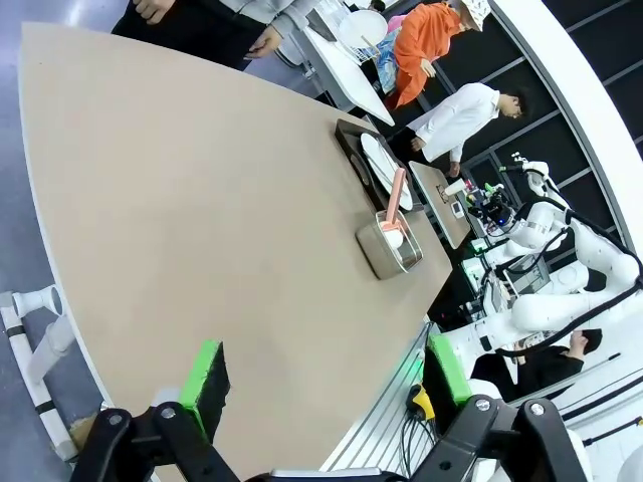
camera-to-tray @ (352, 151) distance: 85.7 cm
sensor-to-pixel (607, 88) distance: 306.0 cm
lens-to-pixel (217, 386) distance: 12.8 cm
pixel (606, 65) depth: 299.3 cm
pixel (357, 83) depth value: 152.8 cm
pixel (311, 434) depth (from camera): 35.9 cm
which nearer pixel (25, 412) vs pixel (319, 34): Pixel (25, 412)
